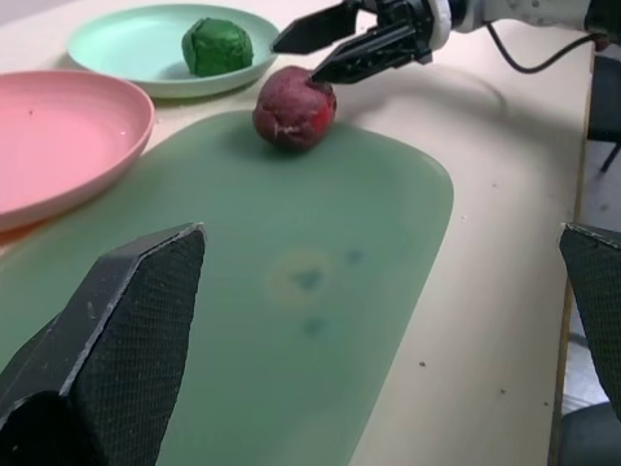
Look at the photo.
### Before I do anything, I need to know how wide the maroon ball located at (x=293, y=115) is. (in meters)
That'd be about 0.052 meters.

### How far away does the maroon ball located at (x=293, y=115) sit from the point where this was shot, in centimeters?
Approximately 33.3 centimeters.

